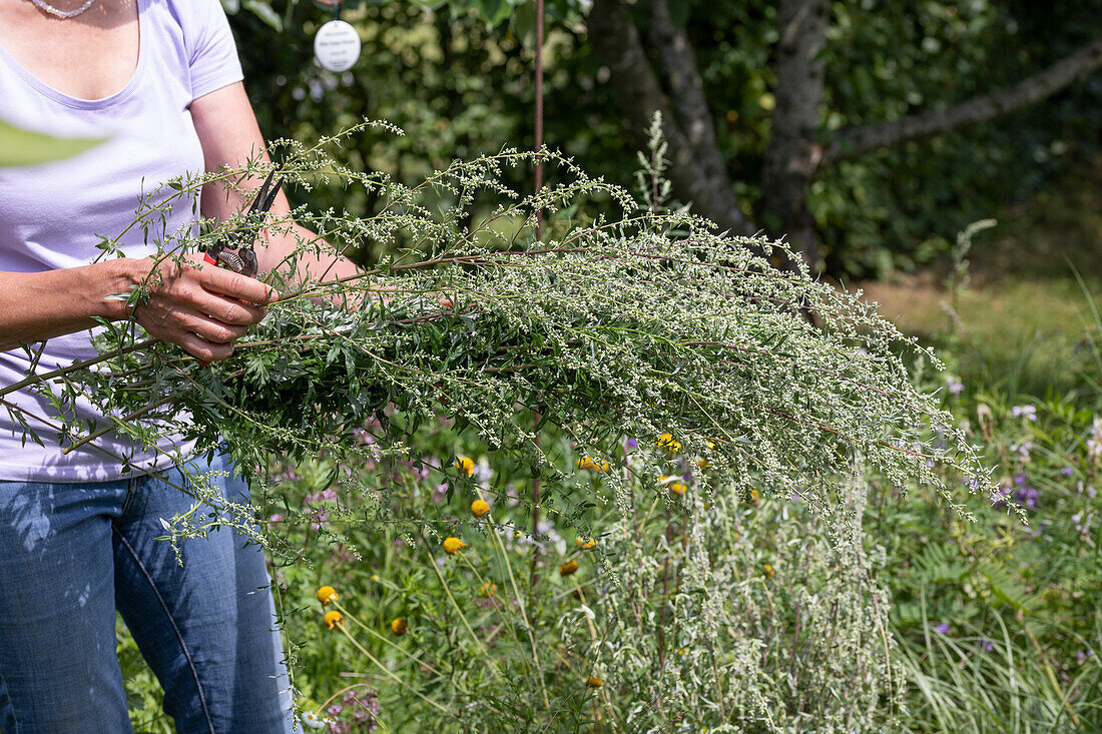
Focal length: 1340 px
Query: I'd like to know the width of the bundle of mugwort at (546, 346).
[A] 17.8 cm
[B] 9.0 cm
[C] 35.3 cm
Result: C
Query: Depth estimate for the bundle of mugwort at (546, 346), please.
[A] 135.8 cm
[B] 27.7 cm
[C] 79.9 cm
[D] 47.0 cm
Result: A
